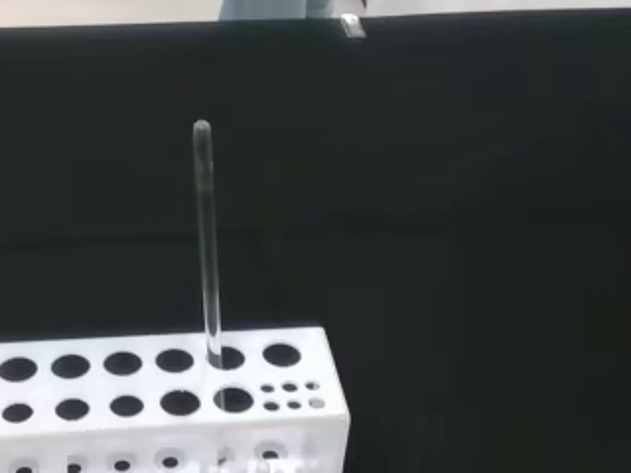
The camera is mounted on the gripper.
* **nearest pick (the spot at pixel (231, 34), the spot at pixel (83, 233)):** the spot at pixel (83, 233)
* **the spot at pixel (142, 50) camera distance:** 1.109 metres
* **the spot at pixel (77, 60) depth from viewpoint:** 1.085 metres
* **estimated 3D distance, the spot at pixel (180, 79) to the spot at pixel (148, 385):** 0.485 metres
